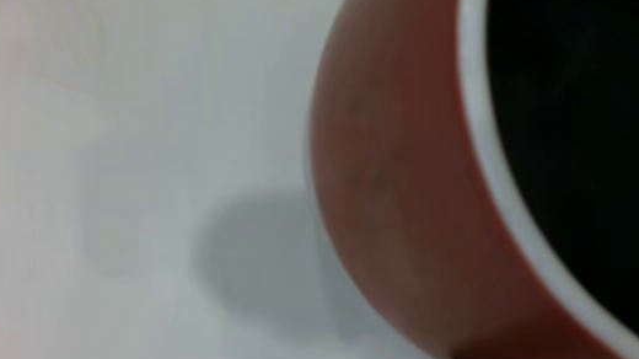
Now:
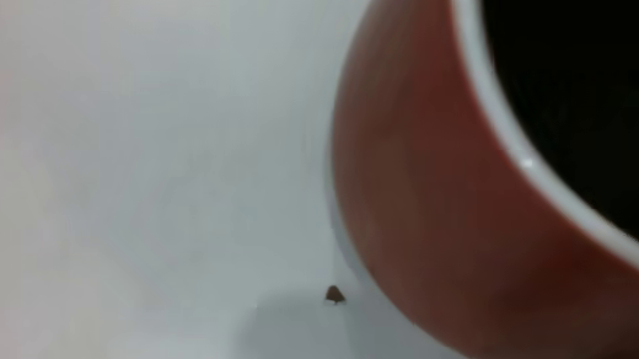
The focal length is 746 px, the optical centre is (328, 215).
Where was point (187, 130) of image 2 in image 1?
out of view
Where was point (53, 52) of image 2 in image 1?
out of view
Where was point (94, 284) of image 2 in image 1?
out of view
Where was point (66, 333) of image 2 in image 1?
out of view
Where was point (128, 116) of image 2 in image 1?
out of view
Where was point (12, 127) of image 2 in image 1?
out of view
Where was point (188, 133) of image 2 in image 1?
out of view
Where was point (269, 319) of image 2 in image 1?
out of view
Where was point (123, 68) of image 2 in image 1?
out of view
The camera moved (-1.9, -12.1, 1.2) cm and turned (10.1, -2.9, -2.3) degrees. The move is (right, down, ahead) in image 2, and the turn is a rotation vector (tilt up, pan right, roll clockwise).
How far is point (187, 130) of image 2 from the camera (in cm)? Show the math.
Same point in image 1: out of view, so can't triangulate
Depth by eye ≈ 17.6 cm
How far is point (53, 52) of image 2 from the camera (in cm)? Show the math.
Same point in image 1: out of view, so can't triangulate
Depth by eye ≈ 17.5 cm
